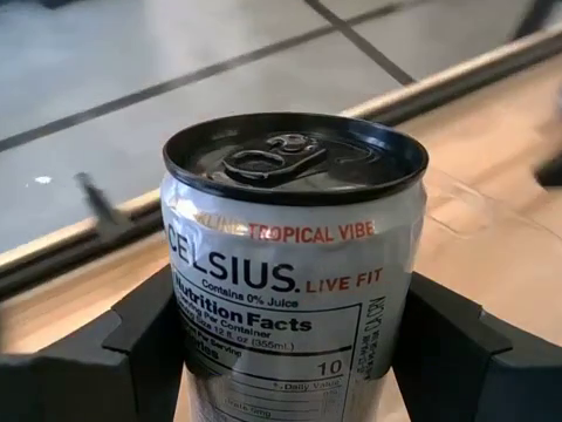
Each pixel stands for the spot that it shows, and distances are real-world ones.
The segment joining point 107,250 and point 378,285 has a length of 290 millimeters.
Between point 471,258 and point 542,393, the one that lies farther from the camera is point 471,258.
From the viewpoint of this photo, point 370,163 is 81 millimeters away.
The distance from the camera to point 107,250 is 307 millimeters.
Measured from the camera, point 378,285 is 68 millimeters away.
